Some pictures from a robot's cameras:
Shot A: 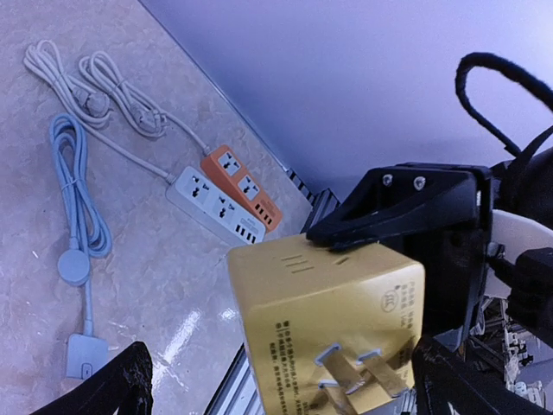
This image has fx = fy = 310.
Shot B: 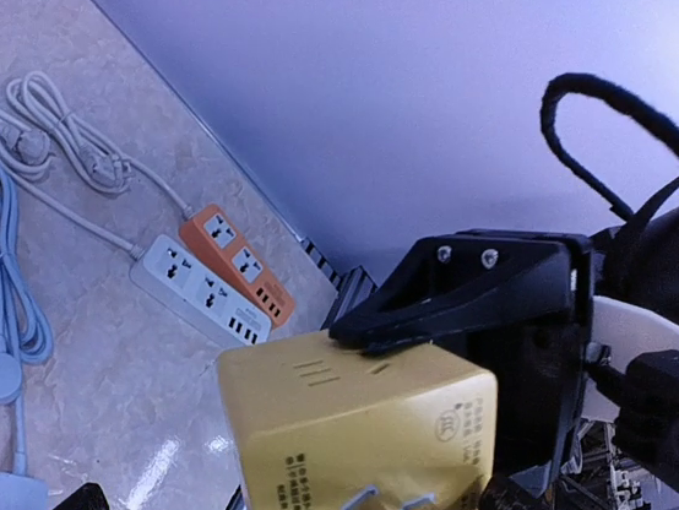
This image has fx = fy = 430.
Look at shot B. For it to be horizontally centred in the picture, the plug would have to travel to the right.
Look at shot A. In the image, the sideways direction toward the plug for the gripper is left.
